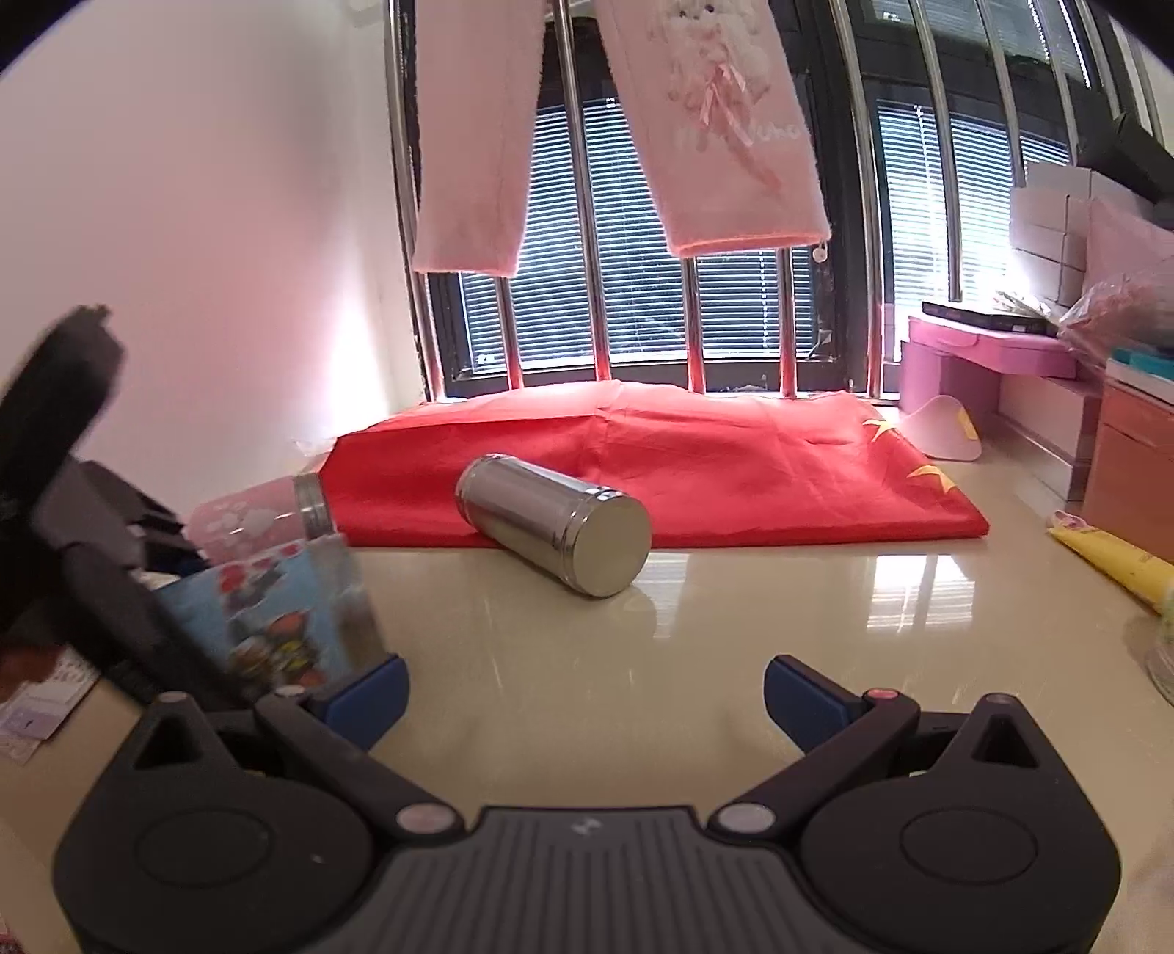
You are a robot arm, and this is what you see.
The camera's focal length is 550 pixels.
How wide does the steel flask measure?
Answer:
62 millimeters
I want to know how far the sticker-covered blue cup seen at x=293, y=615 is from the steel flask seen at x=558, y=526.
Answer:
164 millimeters
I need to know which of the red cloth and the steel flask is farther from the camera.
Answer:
the red cloth
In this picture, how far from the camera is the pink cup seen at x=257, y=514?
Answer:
337 millimeters
